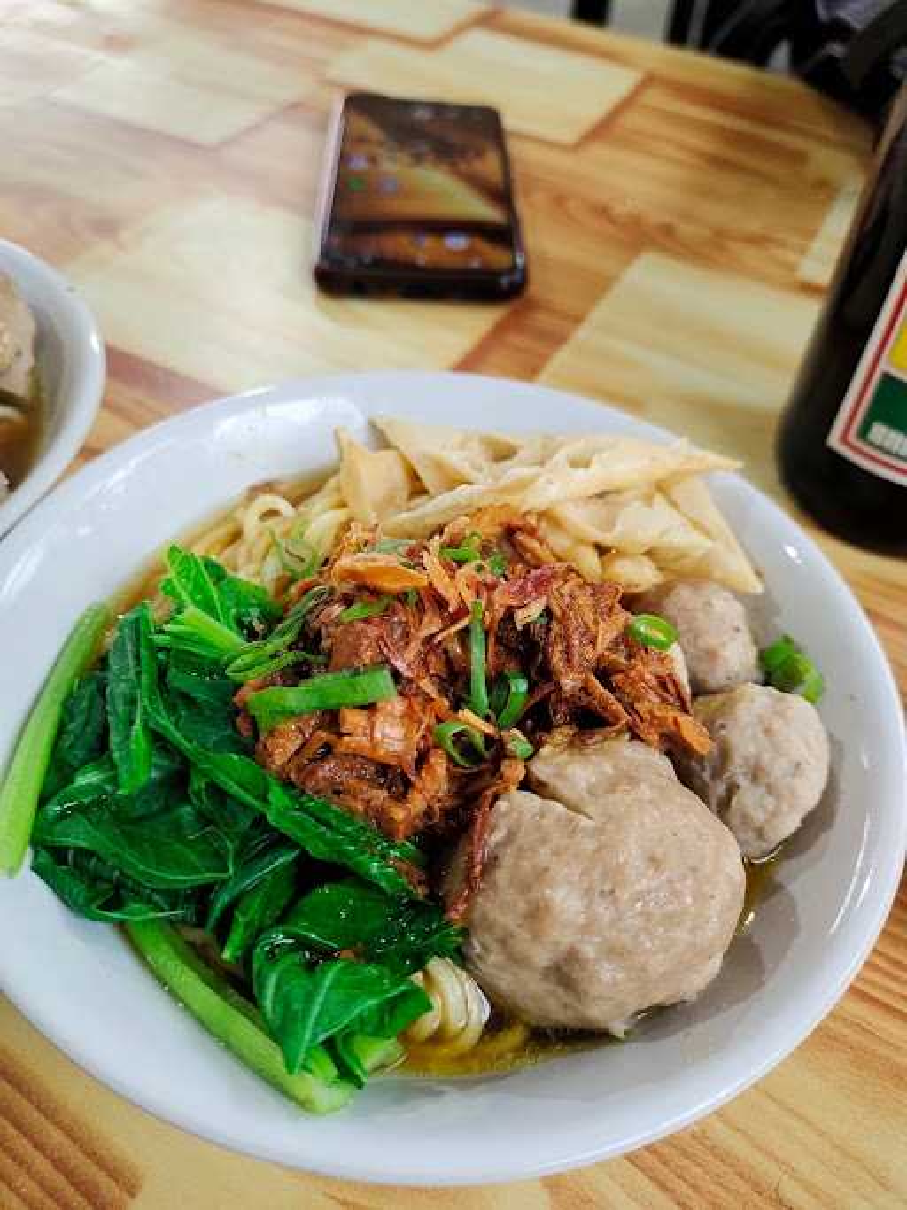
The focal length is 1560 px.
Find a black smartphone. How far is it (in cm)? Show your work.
Pixel: (418, 202)
Opposite edges: (339, 108), (500, 296)
Span in pixels = √((500 - 339)² + (296 - 108)²) = 248 px
Physical span ≈ 9.4 cm
Distance from the camera = focal length × physical span / span in pixels = 1560 × 9.4 / 248 = 59.1 cm
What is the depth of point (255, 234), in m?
0.621
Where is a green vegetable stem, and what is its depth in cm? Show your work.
Pixel: (234, 1019)
Opposite edges: (126, 925), (341, 1108)
Span in pixels = √((341 - 126)² + (1108 - 925)²) = 282 px
Physical span ≈ 6.2 cm
Distance from the camera = focal length × physical span / span in pixels = 1560 × 6.2 / 282 = 34.3 cm
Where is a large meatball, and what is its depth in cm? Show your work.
Pixel: (601, 891)
Opposite edges: (537, 1023), (665, 757)
Span in pixels = √((665 - 537)² + (1023 - 757)²) = 295 px
Physical span ≈ 6.5 cm
Distance from the camera = focal length × physical span / span in pixels = 1560 × 6.5 / 295 = 34.4 cm
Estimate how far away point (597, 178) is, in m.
0.682
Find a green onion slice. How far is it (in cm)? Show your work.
Pixel: (321, 695)
Opposite edges: (248, 711), (392, 679)
Span in pixels = √((392 - 248)² + (711 - 679)²) = 148 px
Physical span ≈ 3.5 cm
Distance from the camera = focal length × physical span / span in pixels = 1560 × 3.5 / 148 = 36.9 cm
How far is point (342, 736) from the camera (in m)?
0.365
